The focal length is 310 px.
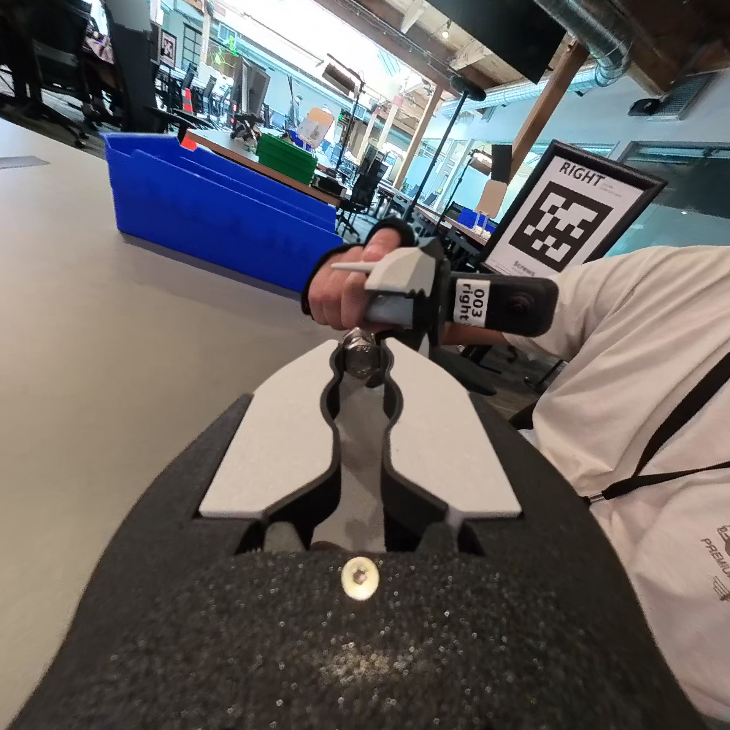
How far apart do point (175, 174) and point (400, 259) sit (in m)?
0.338

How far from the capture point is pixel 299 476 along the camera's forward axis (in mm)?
69

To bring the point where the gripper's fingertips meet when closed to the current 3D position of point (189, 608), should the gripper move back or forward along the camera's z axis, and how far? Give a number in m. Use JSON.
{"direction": "back", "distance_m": 0.098}

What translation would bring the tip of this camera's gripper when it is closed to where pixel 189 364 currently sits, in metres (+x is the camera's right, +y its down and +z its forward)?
(-0.149, 0.009, 0.119)

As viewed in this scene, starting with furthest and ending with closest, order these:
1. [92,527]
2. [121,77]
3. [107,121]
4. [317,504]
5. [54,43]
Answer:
[107,121] → [54,43] → [121,77] → [92,527] → [317,504]

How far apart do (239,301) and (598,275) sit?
47.2 cm

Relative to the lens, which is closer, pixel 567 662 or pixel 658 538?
pixel 567 662

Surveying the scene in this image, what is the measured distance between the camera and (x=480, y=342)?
0.463m

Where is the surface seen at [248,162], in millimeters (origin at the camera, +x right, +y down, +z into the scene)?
(-560, -973, 1472)

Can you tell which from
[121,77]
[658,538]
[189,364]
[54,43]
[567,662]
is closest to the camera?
[567,662]

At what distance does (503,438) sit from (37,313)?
1.108 feet

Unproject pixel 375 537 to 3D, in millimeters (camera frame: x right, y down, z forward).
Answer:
(7, 117, 208)

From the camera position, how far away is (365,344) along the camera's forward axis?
128mm

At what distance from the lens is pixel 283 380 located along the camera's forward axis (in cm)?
10.0

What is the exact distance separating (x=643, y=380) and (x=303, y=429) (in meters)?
0.439

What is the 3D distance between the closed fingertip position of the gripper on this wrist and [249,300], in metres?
0.294

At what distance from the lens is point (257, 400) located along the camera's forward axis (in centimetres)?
9.2

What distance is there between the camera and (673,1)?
9.029 ft

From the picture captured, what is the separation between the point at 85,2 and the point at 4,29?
611mm

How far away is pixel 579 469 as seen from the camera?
1.253 ft

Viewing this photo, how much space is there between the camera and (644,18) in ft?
9.258

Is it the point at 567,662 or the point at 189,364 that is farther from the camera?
the point at 189,364

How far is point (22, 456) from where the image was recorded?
16.2 cm

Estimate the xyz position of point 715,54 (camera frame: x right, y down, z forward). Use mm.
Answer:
(3344, -2956, 2920)

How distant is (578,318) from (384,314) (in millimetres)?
341

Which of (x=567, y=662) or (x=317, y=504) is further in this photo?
(x=317, y=504)

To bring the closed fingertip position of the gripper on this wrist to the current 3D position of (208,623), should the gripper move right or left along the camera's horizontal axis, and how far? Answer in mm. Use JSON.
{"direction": "left", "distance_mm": 21}
